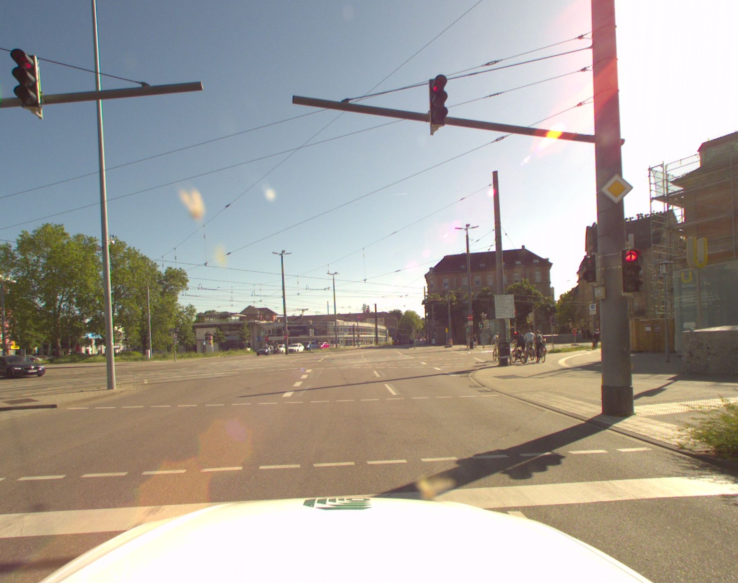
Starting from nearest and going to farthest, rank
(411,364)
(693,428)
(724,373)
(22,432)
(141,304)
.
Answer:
(693,428) → (22,432) → (724,373) → (411,364) → (141,304)

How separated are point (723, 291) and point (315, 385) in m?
18.7

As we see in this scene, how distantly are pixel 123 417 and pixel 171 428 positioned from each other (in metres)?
2.12

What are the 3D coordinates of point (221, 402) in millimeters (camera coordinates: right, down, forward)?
(-4075, 2987, 10600)

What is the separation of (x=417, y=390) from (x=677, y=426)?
7.05 m

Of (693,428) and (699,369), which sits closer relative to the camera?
(693,428)

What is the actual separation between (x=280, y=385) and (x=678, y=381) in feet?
40.1

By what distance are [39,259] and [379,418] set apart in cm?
6560

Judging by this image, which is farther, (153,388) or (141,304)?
(141,304)

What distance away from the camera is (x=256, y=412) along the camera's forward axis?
351 inches

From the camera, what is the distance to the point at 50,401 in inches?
400

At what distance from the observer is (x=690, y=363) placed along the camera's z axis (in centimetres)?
1391

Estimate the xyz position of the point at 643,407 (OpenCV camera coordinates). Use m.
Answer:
(5.59, 2.37, 8.73)

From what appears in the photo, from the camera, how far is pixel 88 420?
7.86 m

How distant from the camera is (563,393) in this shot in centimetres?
1129

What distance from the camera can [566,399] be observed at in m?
10.3

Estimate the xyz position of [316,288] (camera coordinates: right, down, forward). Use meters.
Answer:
(-4.08, -0.13, 31.14)

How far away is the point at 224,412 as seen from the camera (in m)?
8.98

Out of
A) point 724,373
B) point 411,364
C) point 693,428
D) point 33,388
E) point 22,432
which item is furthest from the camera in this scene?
point 411,364

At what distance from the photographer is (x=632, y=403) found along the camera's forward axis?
925 centimetres

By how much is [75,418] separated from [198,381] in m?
8.66

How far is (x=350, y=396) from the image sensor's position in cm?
1151

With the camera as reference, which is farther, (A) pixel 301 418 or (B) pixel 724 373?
(B) pixel 724 373
